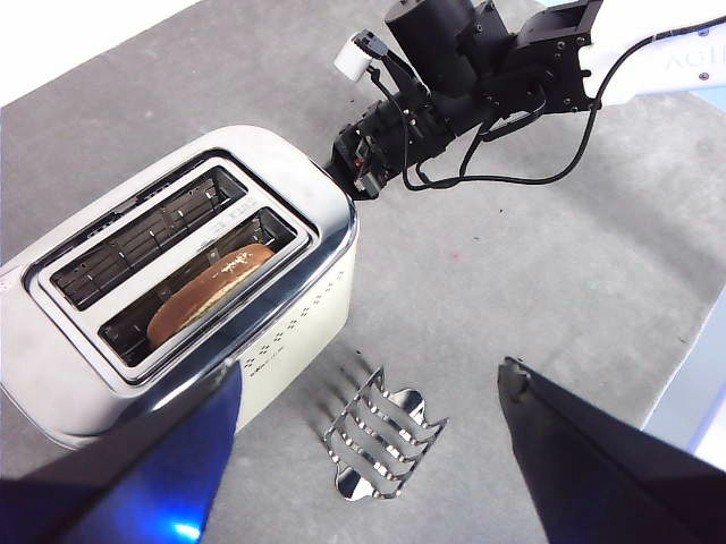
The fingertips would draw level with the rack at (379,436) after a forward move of 282 millimeters.
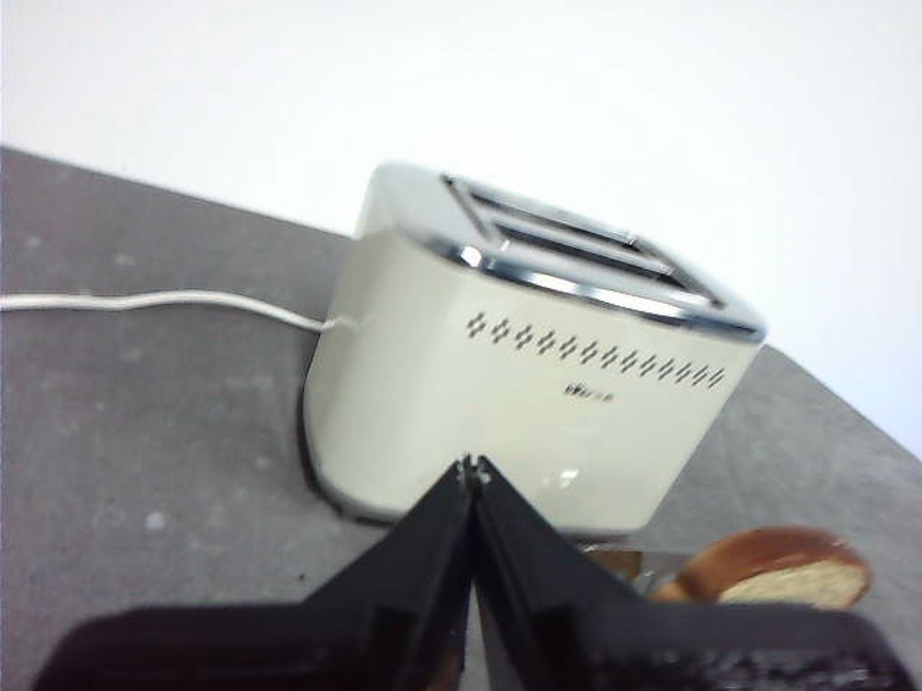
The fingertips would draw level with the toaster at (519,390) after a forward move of 200 millimeters.
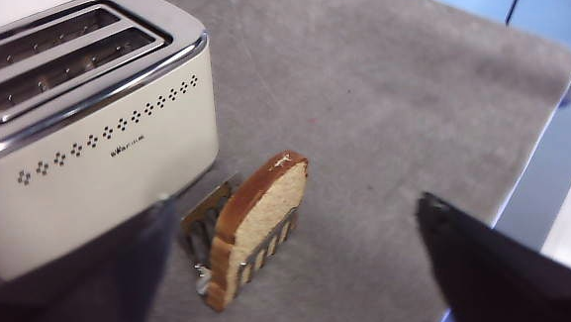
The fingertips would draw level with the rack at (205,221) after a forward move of 292 millimeters.
